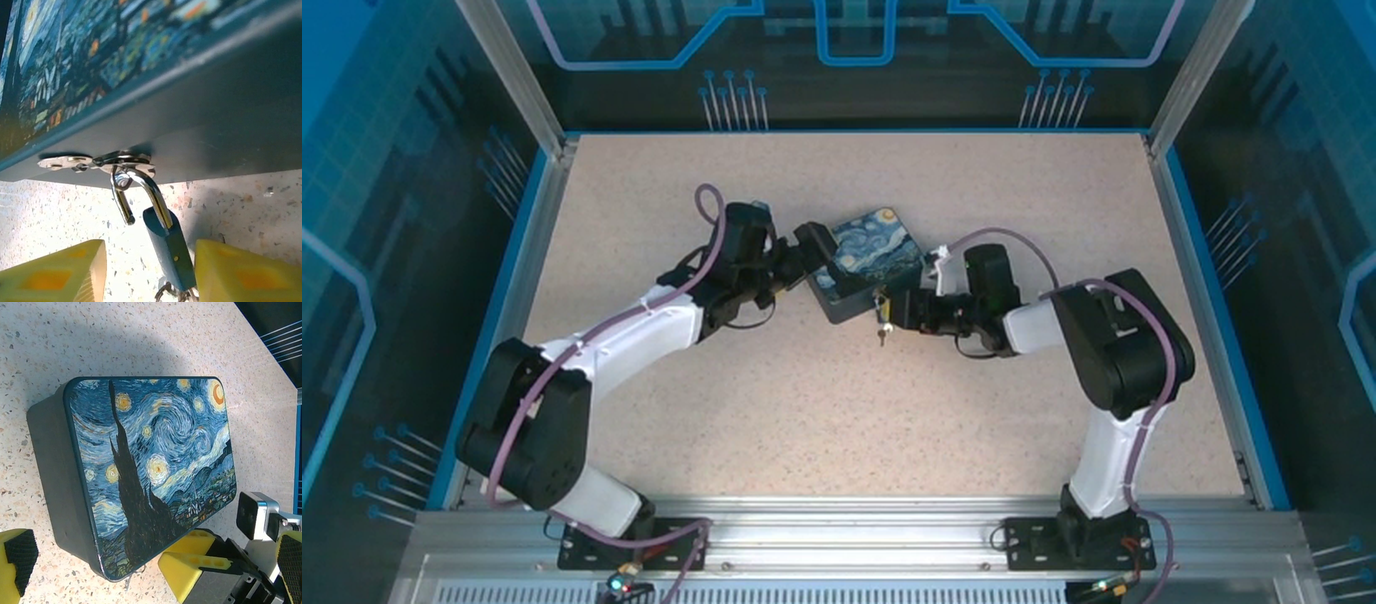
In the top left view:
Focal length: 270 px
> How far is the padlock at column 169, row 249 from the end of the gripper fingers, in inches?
Around 0.3 inches, I'd say.
